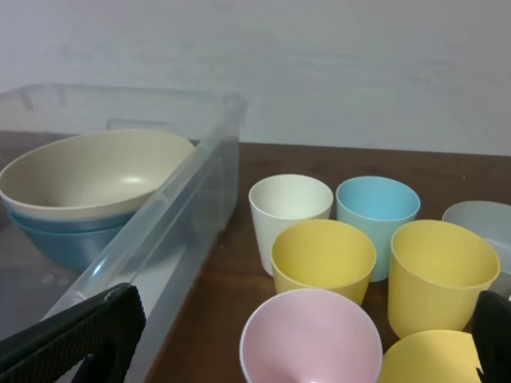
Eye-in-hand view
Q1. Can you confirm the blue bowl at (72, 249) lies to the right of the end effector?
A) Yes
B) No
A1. B

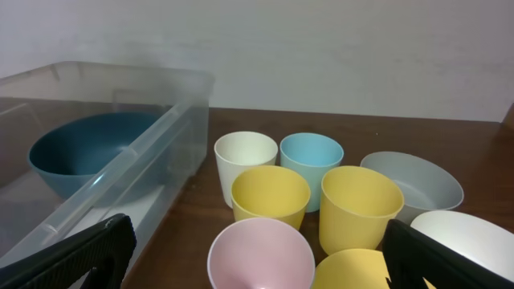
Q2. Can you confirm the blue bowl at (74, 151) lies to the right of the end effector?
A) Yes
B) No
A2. B

